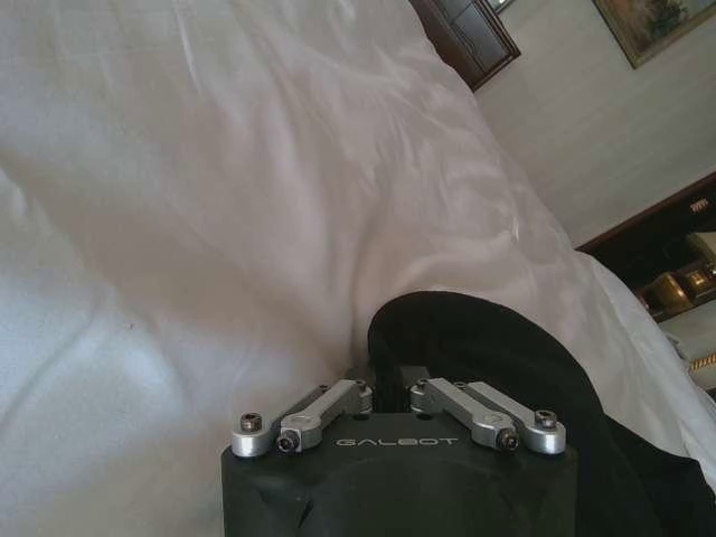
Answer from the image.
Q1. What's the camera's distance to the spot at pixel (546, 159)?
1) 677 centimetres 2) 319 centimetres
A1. 2)

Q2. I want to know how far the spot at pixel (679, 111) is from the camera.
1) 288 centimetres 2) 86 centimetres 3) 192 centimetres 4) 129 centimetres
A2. 1)

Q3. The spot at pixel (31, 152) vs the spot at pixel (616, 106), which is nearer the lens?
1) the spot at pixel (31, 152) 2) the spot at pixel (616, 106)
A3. 1)

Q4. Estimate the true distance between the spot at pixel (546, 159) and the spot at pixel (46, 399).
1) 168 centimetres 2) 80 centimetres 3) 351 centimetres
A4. 3)

